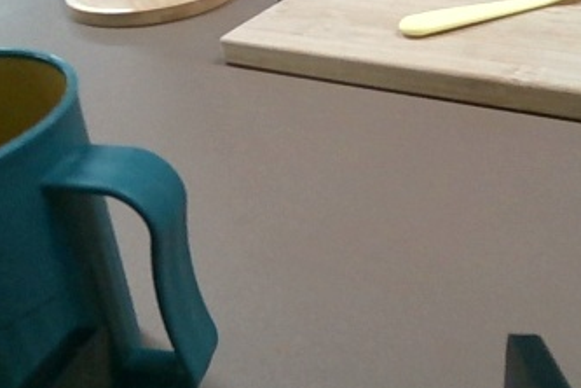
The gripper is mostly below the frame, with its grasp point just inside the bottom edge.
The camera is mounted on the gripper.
What's the forward offset of the handle located at (x=440, y=20) from the fingertips along the tool axis (centimetres)? Leave out the unit. -> 24.4
State the lateral offset of the handle located at (x=440, y=20) with respect to the gripper tips. Answer in centimetres. -> right by 6.3
